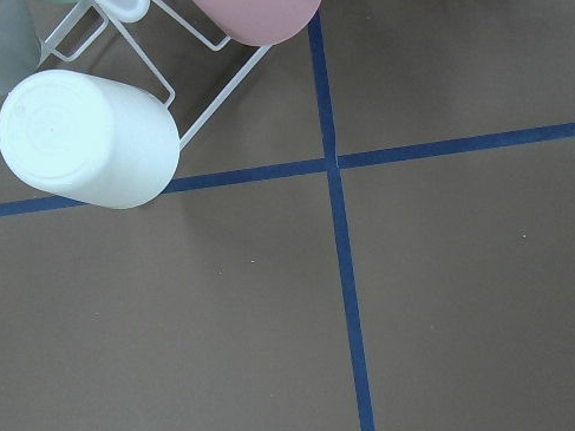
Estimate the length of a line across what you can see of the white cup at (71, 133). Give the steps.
Actual span: about 9.8 cm
Edge pixels: (0, 115), (177, 162)
Apparent span = sqrt((177 - 0)^2 + (162 - 115)^2) = 183 px
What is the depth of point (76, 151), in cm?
25.1
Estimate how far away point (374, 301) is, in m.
0.396
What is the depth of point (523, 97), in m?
0.384
